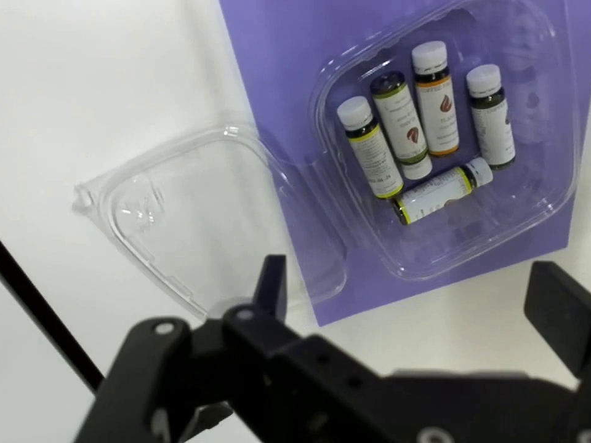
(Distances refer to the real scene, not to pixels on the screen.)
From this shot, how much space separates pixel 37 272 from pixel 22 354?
9.1 cm

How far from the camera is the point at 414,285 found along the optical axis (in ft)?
1.404

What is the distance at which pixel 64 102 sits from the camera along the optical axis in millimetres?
292

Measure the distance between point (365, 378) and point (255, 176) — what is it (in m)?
0.264

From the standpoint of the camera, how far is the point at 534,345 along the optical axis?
1.701 ft

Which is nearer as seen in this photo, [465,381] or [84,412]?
[465,381]

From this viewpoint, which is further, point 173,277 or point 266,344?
point 173,277

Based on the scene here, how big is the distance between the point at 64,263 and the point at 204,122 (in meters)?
0.157

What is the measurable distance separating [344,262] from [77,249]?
0.212 metres

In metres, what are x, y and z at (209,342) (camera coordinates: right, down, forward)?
(-0.021, 0.030, 0.114)

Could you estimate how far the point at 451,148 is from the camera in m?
0.327

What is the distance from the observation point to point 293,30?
0.937 feet

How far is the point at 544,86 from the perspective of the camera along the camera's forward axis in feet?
1.095

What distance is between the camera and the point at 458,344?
0.491 metres

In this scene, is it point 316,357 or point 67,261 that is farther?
point 67,261

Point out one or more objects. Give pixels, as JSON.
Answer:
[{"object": "clear plastic container", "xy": [522, 191]}]

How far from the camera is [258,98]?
307 mm

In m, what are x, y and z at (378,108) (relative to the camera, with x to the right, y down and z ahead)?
(0.057, -0.078, 0.307)
